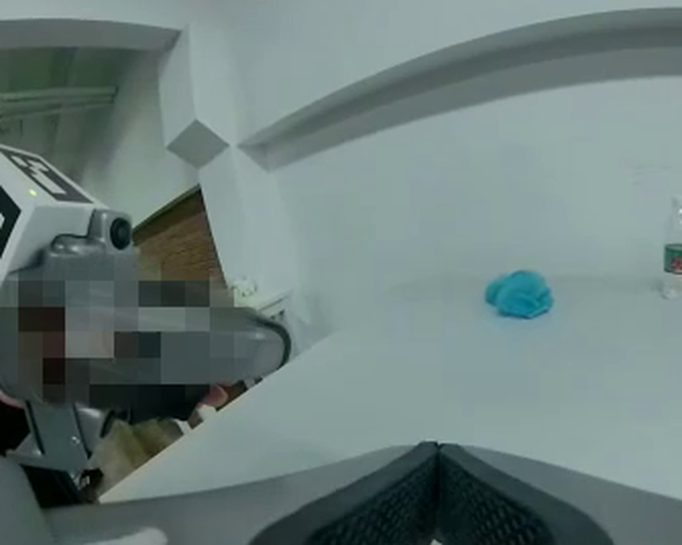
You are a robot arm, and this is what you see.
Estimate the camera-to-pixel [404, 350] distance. approx. 58.3 cm
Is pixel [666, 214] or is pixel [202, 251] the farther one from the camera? pixel [202, 251]
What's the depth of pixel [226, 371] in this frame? approx. 13.5 cm
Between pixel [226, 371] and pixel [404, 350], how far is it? approx. 49.2 cm
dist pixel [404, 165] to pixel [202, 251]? approx. 184.8 cm
